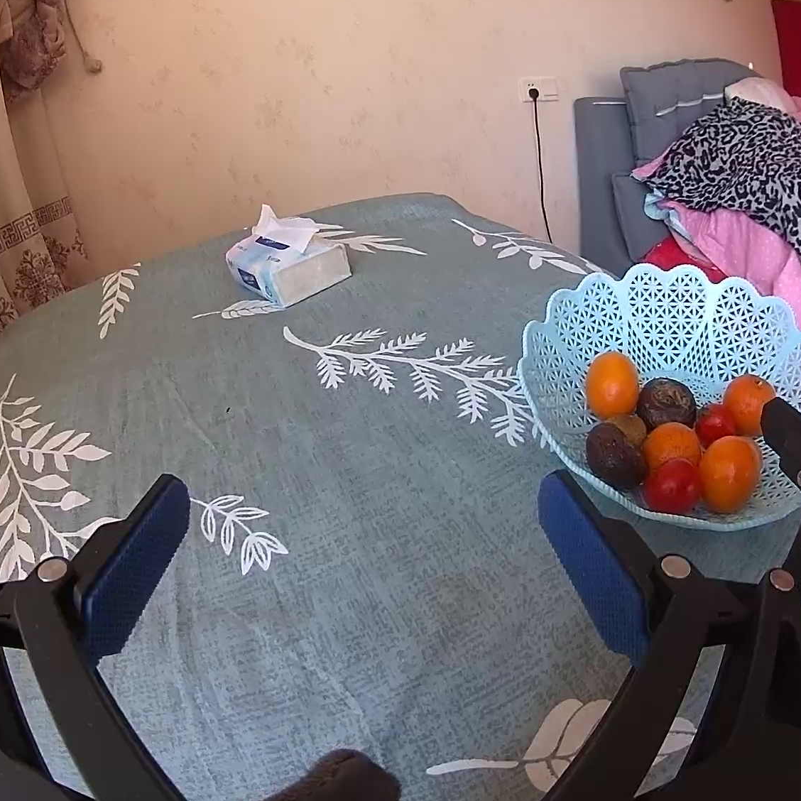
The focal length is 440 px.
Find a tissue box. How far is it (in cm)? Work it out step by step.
Location: (282, 275)
Opposite edges: (285, 306), (289, 247)
Size in the image = √((289 - 285)² + (306 - 247)²) = 59 px
Actual size ≈ 6.1 cm
Distance = focal length × actual size / size in the image = 440 × 6.1 / 59 = 45.5 cm
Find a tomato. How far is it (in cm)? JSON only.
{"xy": [673, 490], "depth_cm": 15.1}
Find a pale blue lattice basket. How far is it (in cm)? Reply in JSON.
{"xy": [701, 333], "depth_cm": 24.8}
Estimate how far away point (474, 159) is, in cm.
129.3
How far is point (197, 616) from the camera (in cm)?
17.7
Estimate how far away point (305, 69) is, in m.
1.03
